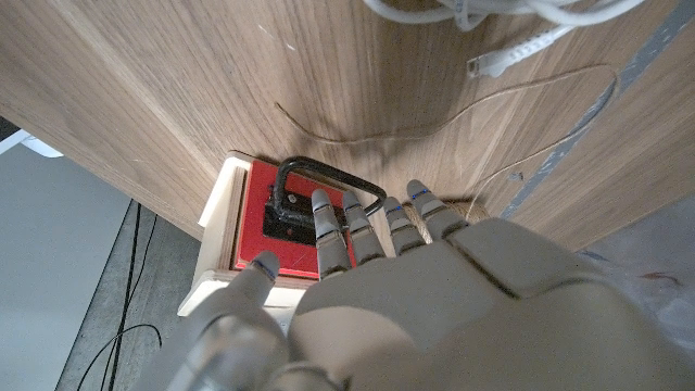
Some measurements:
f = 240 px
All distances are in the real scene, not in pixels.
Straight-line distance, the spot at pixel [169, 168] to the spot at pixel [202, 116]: 8 cm.
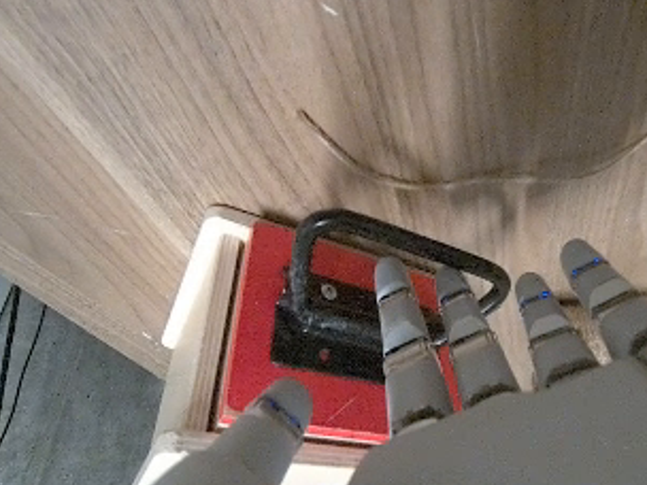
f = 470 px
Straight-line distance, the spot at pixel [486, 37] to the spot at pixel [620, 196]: 11 cm.
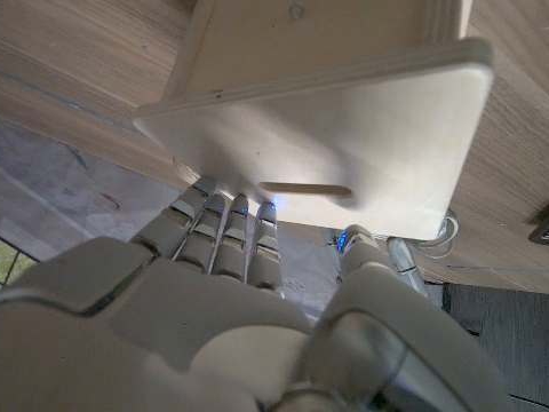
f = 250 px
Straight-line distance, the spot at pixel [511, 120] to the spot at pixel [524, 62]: 7 cm.
